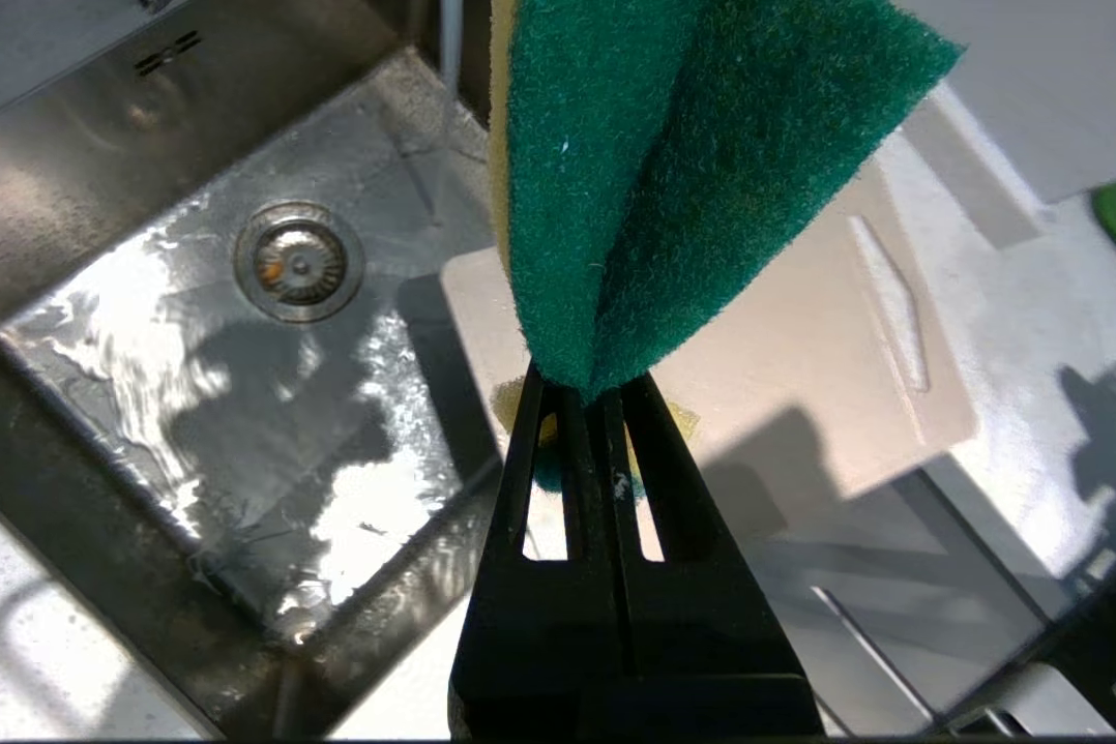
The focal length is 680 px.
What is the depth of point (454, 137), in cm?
67.5
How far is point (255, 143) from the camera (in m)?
0.613
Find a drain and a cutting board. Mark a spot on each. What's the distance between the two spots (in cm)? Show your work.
Drain: pixel (297, 246), depth ≈ 62.2 cm
Cutting board: pixel (813, 379), depth ≈ 52.5 cm
Difference across the image ≈ 45.4 cm
Depth difference = 62.2 - 52.5 = 9.7 cm
Total distance = sqrt(difference across the image^2 + depth difference^2) = sqrt(45.4^2 + 9.7^2) = 46.4 cm
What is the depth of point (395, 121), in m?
0.663
